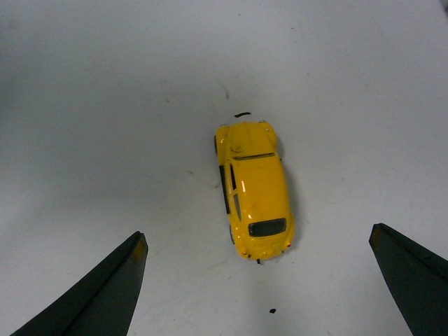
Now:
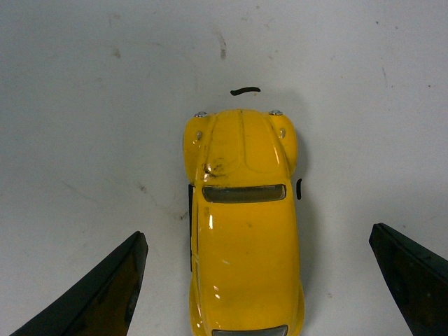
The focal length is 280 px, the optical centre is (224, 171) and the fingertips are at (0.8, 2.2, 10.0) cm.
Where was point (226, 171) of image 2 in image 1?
[242, 149]
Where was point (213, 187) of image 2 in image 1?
[237, 157]
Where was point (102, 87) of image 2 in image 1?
[161, 119]
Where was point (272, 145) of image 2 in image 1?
[264, 135]
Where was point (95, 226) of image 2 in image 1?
[165, 197]
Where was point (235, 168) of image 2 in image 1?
[247, 147]
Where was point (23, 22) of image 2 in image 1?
[111, 88]
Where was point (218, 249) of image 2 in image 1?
[247, 186]
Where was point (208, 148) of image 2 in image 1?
[231, 139]
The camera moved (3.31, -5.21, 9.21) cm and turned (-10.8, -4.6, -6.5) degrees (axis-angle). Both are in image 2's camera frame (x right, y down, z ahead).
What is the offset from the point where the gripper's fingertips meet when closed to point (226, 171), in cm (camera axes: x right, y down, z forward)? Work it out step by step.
In image 1: (242, 149)
Lens distortion: small
Corrected for the turn = (242, 149) rotated by (10.8, 4.6, 6.5) degrees = (271, 98)
Disparity in y = 98 - 171 = -73 px
Pixels from centre = 98 - 171 = -73 px
Depth = (focal length * move down - pixels from centre * move ahead) / disparity = (280 * (-5.21) - (-73) * 9.21) / (-73) = (-1458.8 - (-672.33)) / (-73) = -786.47 / (-73) = 10.8 cm
Right of the camera = (x - centre x) * depth / focal length = (226 - 224) * 10.8 / 280 = 0.1 cm
Down from the camera = (y - centre y) * depth / focal length = (171 - 171) * 10.8 / 280 = 0.0 cm
From the fingertips = (right, down, depth) - fingertips = (0.1, 0.0, 10.8) - (0.8, 2.2, 10.0) = (-0.7, -2.2, 0.8) cm
Is that point where the fingertips would close? no
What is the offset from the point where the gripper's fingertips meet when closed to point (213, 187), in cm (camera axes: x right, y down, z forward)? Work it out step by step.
In image 1: (237, 157)
Lens distortion: small
Corrected for the turn = (237, 157) rotated by (10.8, 4.6, 6.5) degrees = (265, 106)
Disparity in y = 106 - 187 = -81 px
Pixels from centre = 106 - 171 = -65 px
Depth = (focal length * move down - pixels from centre * move ahead) / disparity = (280 * (-5.21) - (-65) * 9.21) / (-81) = (-1458.8 - (-598.65)) / (-81) = -860.15 / (-81) = 10.6 cm
Right of the camera = (x - centre x) * depth / focal length = (213 - 224) * 10.6 / 280 = -0.4 cm
Down from the camera = (y - centre y) * depth / focal length = (187 - 171) * 10.6 / 280 = 0.6 cm
From the fingertips = (right, down, depth) - fingertips = (-0.4, 0.6, 10.6) - (0.8, 2.2, 10.0) = (-1.2, -1.6, 0.6) cm
Is that point where the fingertips would close? maybe
